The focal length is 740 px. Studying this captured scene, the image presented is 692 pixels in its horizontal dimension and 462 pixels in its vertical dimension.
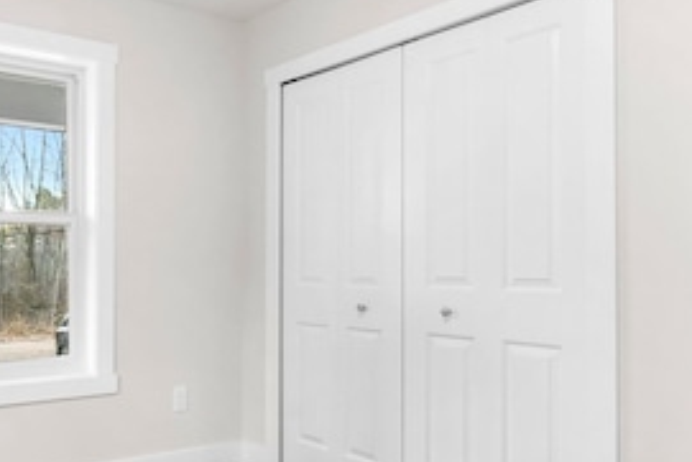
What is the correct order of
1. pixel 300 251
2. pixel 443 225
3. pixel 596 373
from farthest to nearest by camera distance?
pixel 300 251 → pixel 443 225 → pixel 596 373

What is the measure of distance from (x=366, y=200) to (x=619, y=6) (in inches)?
47.2

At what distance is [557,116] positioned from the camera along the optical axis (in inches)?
107

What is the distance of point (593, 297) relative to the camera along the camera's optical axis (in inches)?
102

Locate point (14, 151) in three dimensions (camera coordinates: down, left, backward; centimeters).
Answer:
(-37, 154, -324)

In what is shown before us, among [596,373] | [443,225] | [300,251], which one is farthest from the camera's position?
[300,251]

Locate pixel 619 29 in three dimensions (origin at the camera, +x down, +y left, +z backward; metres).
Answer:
(-0.62, -0.80, -2.58)

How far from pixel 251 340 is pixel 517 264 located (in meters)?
1.60

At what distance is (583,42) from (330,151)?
121cm

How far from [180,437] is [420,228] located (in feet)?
5.28

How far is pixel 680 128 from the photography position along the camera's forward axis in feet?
8.00

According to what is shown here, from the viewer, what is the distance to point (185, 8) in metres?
3.76

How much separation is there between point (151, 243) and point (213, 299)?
0.48 m

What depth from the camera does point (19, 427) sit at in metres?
3.02

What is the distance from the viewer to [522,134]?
281 cm

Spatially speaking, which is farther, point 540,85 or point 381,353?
point 381,353

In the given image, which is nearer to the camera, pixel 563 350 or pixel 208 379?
pixel 563 350

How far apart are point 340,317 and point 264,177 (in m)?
0.87

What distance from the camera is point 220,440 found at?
150 inches

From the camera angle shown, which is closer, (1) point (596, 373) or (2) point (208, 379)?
(1) point (596, 373)

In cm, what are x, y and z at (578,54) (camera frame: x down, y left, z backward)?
(-56, -72, -268)

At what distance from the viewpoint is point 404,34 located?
10.4 ft

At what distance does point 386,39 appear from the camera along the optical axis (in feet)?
10.7
